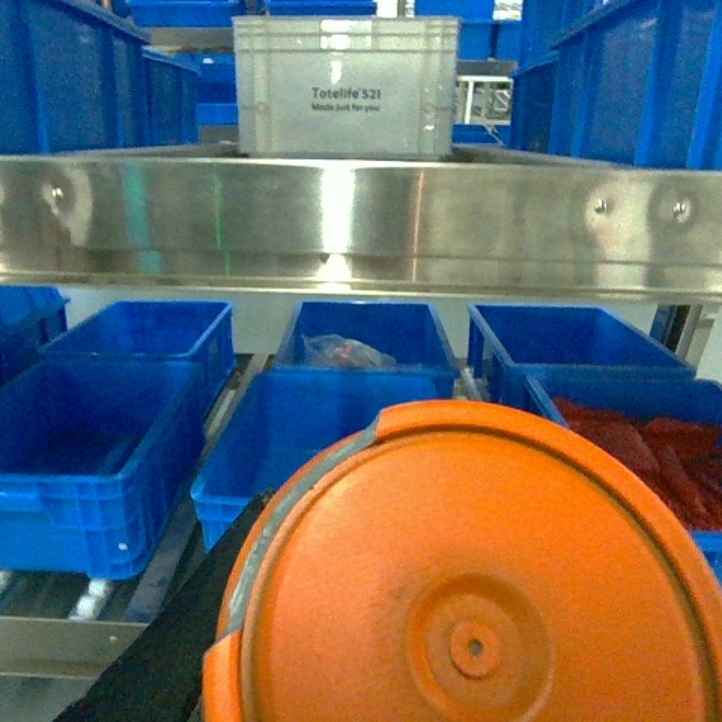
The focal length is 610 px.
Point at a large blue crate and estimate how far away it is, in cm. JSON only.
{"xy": [588, 345], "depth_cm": 153.6}
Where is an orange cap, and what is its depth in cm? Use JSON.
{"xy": [462, 564], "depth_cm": 7.3}
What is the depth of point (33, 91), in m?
0.564
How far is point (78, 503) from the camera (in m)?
0.767
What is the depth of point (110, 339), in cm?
150.2
